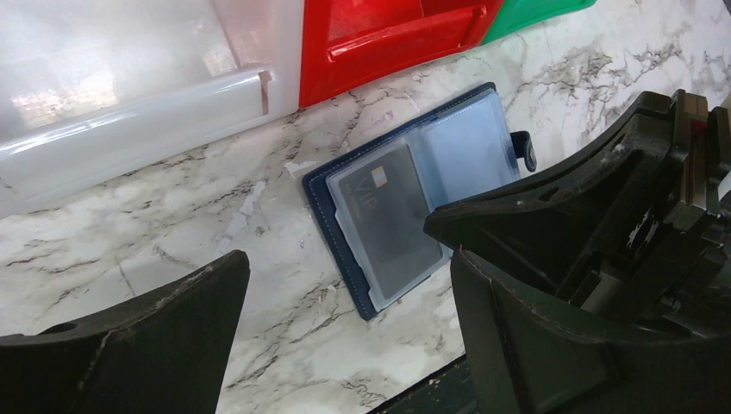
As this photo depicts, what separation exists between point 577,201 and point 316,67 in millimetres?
119

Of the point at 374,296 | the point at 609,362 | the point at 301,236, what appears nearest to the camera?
the point at 609,362

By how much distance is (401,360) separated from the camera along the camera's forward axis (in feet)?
0.873

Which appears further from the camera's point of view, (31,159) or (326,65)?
(326,65)

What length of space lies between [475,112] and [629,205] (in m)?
0.140

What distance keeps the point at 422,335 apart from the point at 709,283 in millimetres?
178

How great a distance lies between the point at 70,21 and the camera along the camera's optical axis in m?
0.147

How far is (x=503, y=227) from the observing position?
0.182 metres

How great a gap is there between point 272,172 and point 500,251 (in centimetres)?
12.6

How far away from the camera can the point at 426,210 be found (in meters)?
0.243

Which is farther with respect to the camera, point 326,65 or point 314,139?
point 314,139

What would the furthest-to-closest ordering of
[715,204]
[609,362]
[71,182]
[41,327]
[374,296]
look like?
[374,296]
[41,327]
[71,182]
[715,204]
[609,362]

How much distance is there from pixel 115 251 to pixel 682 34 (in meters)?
0.562

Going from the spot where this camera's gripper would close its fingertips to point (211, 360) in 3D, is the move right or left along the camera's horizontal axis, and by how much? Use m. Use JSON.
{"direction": "left", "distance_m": 0.040}

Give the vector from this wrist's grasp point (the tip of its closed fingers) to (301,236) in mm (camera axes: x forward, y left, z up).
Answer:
(64, 31, 4)

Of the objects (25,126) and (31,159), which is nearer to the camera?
(31,159)

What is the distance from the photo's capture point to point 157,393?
8.3cm

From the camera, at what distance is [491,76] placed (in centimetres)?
27.0

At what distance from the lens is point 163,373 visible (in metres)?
0.085

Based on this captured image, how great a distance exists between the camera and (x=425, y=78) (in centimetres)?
24.1

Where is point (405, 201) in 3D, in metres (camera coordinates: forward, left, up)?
(0.234, -0.023, 0.006)

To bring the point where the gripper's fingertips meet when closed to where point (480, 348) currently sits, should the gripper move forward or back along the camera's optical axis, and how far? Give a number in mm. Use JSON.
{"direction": "back", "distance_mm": 36}

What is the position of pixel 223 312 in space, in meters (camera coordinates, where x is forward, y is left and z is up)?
(0.121, 0.047, -0.033)

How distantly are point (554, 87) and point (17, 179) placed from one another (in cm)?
34.1

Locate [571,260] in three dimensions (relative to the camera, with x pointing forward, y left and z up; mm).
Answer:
(166, -91, -22)

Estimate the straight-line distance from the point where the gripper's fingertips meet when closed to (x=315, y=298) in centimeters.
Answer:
8.5

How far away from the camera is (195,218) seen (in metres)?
0.183
